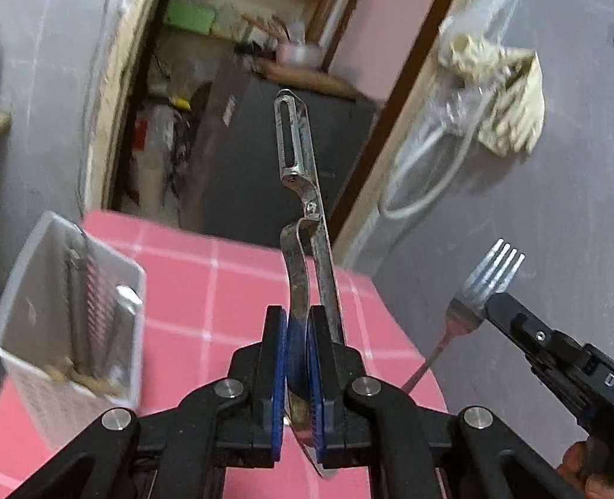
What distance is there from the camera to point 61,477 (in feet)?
0.15

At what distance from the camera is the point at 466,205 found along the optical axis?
2.767ft

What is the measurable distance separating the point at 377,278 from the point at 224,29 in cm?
148.4

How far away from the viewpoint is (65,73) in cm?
54.8

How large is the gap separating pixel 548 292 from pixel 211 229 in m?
1.14

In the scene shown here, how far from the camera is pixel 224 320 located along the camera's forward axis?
41.4cm

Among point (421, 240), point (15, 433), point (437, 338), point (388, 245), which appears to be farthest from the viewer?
point (388, 245)

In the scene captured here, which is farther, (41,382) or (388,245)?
(388,245)

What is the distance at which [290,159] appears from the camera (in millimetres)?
156

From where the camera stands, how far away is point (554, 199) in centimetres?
62.1

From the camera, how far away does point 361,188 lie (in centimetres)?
101.2

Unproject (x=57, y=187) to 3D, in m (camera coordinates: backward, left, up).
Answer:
(-0.690, 0.578, 0.135)

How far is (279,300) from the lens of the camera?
0.47 m

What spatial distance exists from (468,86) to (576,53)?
0.28m

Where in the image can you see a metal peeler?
(301, 190)

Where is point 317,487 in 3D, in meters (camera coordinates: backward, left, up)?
(-0.289, -0.011, -0.224)

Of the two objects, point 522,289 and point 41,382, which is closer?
point 41,382

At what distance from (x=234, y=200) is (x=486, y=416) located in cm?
128.6
